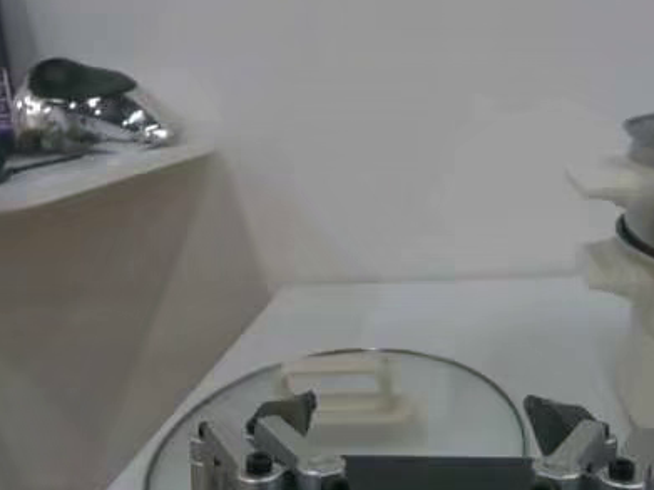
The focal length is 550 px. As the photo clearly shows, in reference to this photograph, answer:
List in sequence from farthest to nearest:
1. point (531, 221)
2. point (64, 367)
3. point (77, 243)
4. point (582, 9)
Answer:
point (64, 367) → point (77, 243) → point (531, 221) → point (582, 9)

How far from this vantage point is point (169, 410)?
36.65 inches

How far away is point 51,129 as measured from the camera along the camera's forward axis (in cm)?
74.1

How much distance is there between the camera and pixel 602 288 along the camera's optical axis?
33.4cm

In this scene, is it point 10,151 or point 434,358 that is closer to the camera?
point 434,358

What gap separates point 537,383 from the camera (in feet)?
1.527

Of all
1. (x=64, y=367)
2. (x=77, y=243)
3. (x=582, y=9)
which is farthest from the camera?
(x=64, y=367)

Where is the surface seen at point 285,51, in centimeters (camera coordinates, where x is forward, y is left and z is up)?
(73.0, 5.1, 24.8)

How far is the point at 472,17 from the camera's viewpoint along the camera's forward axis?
0.664 meters

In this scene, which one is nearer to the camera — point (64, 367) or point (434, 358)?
point (434, 358)

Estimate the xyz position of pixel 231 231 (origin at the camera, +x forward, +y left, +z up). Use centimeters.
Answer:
(82.0, 13.4, 1.8)

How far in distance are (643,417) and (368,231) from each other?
47.2cm

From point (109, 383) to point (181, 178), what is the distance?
0.380 metres

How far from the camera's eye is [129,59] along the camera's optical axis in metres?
0.784

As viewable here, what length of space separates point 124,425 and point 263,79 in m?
0.619

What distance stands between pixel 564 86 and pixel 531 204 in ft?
0.505

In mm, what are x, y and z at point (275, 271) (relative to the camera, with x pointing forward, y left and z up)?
(821, 73, -40)

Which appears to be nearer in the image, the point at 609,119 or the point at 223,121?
the point at 609,119

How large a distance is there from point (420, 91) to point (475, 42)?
0.089m

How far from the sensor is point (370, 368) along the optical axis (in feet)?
1.325

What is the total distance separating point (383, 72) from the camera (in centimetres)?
70.8

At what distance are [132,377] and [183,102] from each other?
1.467 feet

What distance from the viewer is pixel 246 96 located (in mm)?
759
